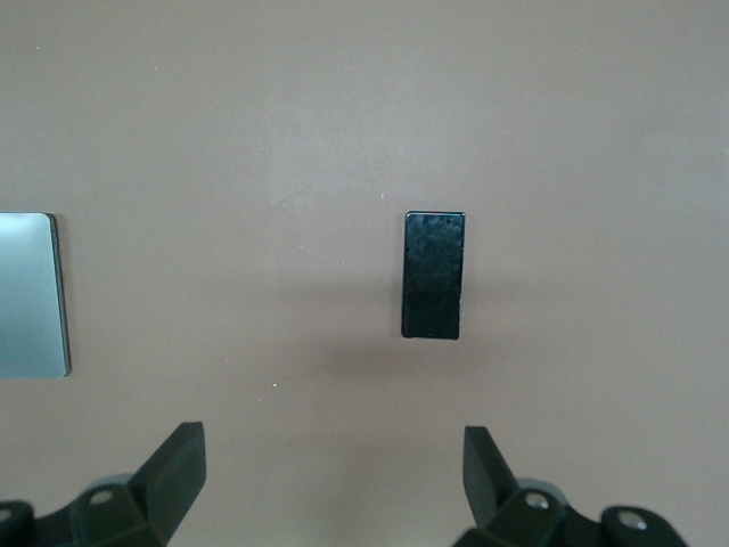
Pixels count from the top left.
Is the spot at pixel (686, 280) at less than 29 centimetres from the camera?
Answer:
nope
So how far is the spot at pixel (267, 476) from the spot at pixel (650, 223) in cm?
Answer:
About 58.9 centimetres.
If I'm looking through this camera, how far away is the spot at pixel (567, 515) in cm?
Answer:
Close to 10.2 centimetres.
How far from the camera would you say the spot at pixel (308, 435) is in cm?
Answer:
Roughly 58.1 centimetres from the viewpoint.
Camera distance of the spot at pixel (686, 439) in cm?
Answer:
Its depth is about 57.4 centimetres.
